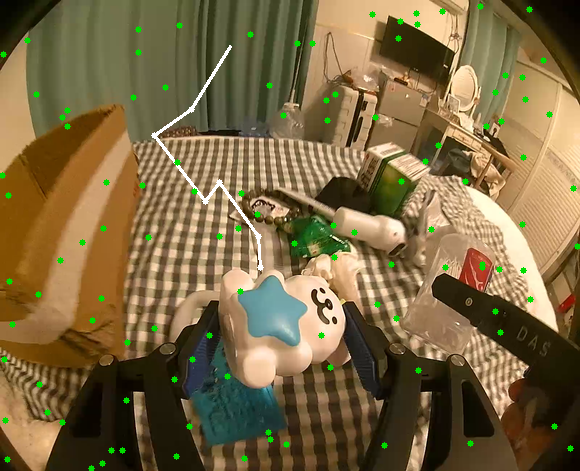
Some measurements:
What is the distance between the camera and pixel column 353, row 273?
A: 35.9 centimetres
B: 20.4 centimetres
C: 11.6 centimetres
B
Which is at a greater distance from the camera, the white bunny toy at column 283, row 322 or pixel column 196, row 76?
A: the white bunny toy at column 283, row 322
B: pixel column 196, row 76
B
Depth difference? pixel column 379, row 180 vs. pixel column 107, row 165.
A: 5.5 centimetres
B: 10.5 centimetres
B
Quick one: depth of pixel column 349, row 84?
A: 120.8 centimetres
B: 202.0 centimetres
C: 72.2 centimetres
A
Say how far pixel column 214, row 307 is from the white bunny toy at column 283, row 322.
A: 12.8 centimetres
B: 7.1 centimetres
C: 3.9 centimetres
C
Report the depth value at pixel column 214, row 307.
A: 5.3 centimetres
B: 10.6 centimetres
B
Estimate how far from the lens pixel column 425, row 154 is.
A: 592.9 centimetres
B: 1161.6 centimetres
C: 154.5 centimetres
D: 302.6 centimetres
C
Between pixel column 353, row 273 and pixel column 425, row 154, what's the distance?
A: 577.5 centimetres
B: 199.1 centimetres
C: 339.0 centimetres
B
